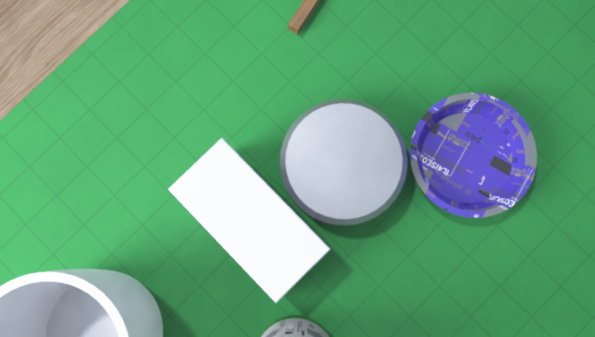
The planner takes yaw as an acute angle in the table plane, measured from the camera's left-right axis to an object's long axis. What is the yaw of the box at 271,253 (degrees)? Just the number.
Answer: 46
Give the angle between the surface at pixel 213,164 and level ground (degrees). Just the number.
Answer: 0
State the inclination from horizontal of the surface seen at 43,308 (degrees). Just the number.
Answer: 84
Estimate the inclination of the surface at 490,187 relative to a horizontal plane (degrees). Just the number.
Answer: 0
